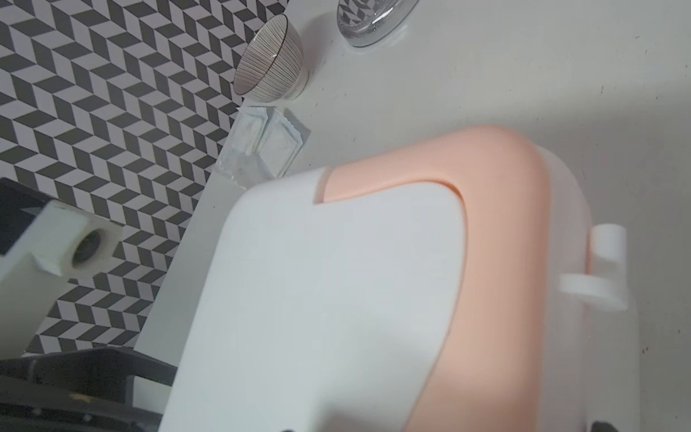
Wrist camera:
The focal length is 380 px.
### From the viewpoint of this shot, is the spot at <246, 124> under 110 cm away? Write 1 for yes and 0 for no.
1

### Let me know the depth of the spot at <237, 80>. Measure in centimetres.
55.6 cm

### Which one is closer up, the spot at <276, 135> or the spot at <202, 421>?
the spot at <202, 421>

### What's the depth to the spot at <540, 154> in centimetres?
9.2 cm

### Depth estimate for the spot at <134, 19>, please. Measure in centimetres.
62.8 cm

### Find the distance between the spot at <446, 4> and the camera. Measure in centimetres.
39.5 cm

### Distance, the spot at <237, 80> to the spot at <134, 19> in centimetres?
19.5 cm

